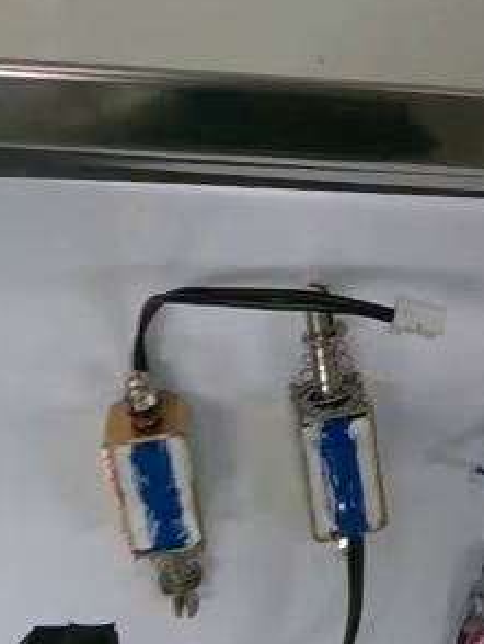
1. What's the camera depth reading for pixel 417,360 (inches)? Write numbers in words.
Seven inches
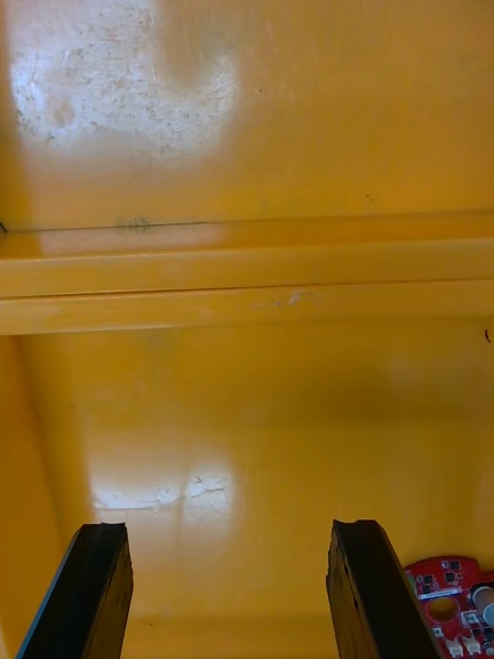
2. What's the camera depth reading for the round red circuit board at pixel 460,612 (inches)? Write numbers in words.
Twelve inches
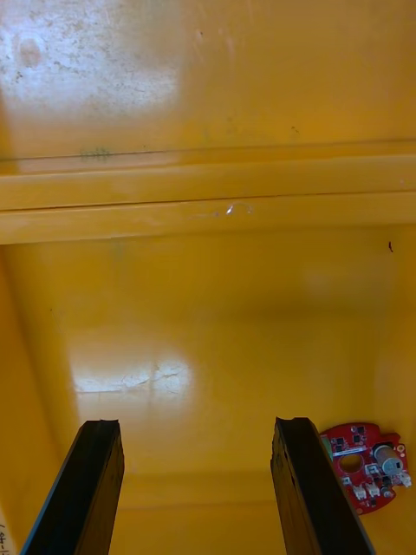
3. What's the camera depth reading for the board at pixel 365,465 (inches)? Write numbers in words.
Eleven inches
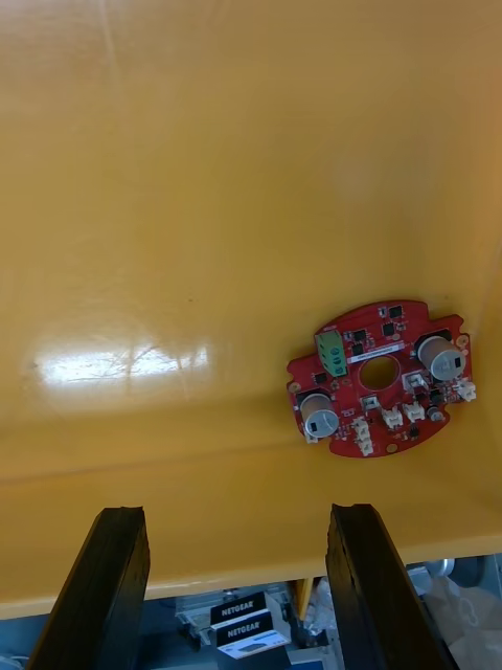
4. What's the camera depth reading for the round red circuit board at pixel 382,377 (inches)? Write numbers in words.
Eight inches
